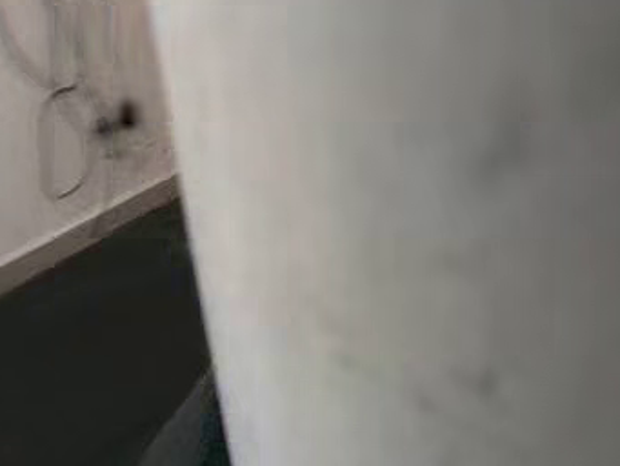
Estimate the true distance between point (x=379, y=279) and point (x=579, y=445). Answer in a sentence. Answer: The real-world distance between point (x=379, y=279) and point (x=579, y=445) is approximately 0.7 inches.
Can you tell how far point (x=206, y=417) is from the camera? Answer in a sentence. Answer: Seen from the camera, point (x=206, y=417) lies at a depth of 2.9 inches.
Give me the depth of point (x=595, y=383). Answer in a sentence. Answer: Seen from the camera, point (x=595, y=383) lies at a depth of 1.8 inches.
What's the length of the vector from point (x=206, y=417) to point (x=595, y=383)? Answer in a sentence. Answer: From point (x=206, y=417) to point (x=595, y=383) it is 1.5 inches.
What's the depth of point (x=615, y=82) in this frame? Answer in a sentence. Answer: In this image, the depth of point (x=615, y=82) is roughly 1.5 inches.
Estimate the distance from the camera to point (x=411, y=122). Answer in a sentence. Answer: The depth of point (x=411, y=122) is 1.7 inches.
